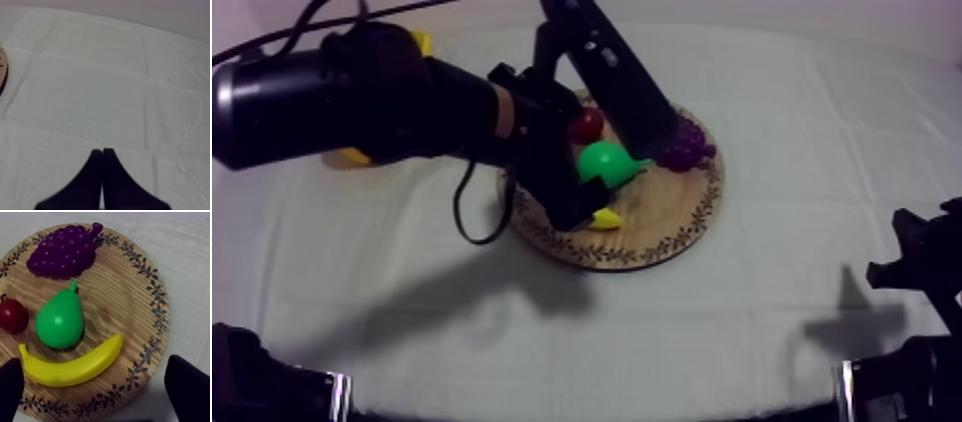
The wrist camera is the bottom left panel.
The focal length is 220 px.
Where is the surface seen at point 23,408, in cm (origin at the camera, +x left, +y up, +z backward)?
(12.6, -14.2, -29.7)

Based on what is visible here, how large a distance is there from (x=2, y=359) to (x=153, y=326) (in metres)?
0.246

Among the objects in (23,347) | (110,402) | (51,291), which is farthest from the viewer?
(51,291)

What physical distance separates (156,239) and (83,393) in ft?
0.904

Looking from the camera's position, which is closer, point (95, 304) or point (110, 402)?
point (110, 402)

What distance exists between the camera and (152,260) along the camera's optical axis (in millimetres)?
339

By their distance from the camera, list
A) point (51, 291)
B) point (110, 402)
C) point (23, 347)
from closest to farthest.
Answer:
point (110, 402)
point (23, 347)
point (51, 291)

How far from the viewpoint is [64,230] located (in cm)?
30.7

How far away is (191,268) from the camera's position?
32.5cm

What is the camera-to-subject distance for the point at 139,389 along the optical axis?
0.284 meters

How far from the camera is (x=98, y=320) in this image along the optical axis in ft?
1.062

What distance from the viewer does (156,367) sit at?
0.948 ft

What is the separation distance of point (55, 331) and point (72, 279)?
109 millimetres

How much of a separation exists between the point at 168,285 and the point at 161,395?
0.166 meters

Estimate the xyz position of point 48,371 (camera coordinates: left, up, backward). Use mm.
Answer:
(75, -74, -279)

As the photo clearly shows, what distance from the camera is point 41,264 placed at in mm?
325

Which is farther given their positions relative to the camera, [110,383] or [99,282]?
[99,282]

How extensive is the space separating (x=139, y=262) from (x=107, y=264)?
0.052m

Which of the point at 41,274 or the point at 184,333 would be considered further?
the point at 41,274

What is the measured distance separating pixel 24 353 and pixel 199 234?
1.167 feet

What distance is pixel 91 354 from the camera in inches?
11.04

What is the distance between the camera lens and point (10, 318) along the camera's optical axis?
301mm

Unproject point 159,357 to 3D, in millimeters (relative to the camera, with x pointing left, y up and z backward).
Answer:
(-76, -56, -289)
